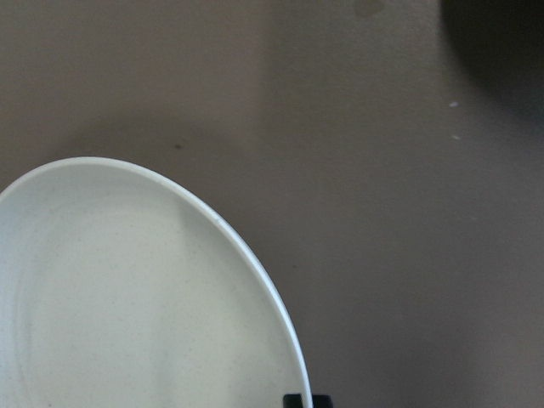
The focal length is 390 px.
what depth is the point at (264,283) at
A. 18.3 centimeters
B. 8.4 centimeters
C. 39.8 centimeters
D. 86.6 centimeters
A
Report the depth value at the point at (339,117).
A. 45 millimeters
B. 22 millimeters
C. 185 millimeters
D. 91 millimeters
C
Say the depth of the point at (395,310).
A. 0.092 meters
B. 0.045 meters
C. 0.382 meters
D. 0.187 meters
D
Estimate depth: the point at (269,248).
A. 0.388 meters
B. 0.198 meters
B
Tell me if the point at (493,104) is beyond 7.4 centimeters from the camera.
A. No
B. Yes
B
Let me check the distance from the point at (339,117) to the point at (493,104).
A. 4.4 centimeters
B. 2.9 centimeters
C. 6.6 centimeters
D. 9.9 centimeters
C
